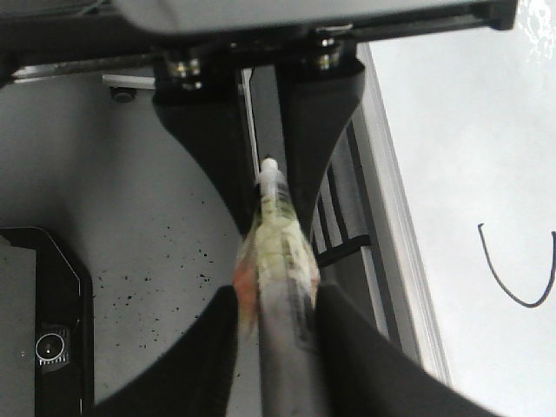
Compute the depth difference, the spot at (148, 209) minus the spot at (528, 129). (Unit: millimetres) Just the number.
=> 783
Pick the farther one: the spot at (375, 355) or the spot at (94, 119).
=> spot at (94, 119)
Pick the farther one: the spot at (355, 254) or the spot at (304, 189).
=> spot at (355, 254)
How much distance lies between the spot at (51, 74) and the spot at (375, 355), point to point? (Unit: millimetres) Just the number.
=> 104
